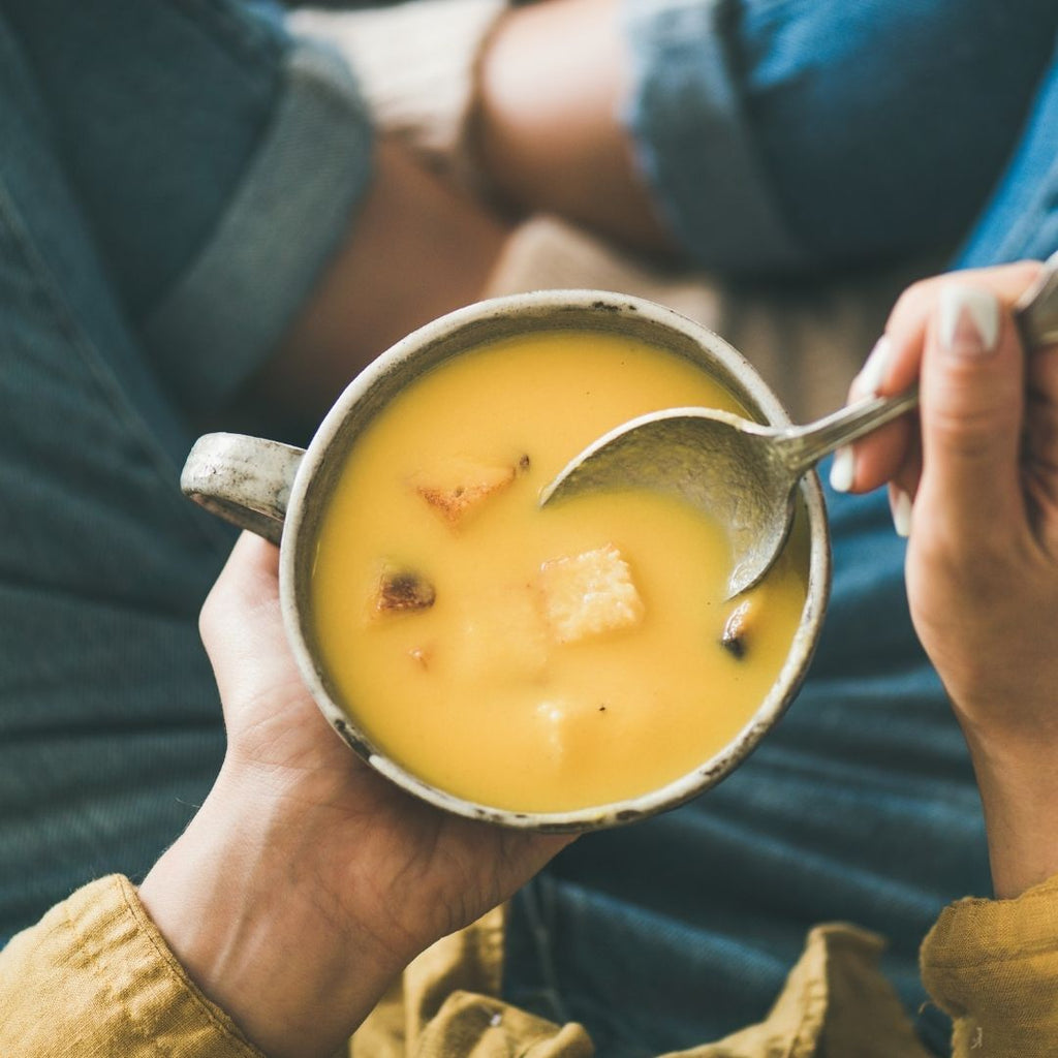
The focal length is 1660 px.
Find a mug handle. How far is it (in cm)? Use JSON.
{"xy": [243, 480], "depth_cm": 36.0}
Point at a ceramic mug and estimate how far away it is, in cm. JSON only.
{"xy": [308, 480], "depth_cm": 36.0}
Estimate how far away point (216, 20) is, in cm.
52.3
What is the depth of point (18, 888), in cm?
45.5
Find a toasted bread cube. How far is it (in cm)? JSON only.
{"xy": [465, 485], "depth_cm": 37.1}
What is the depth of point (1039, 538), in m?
0.352
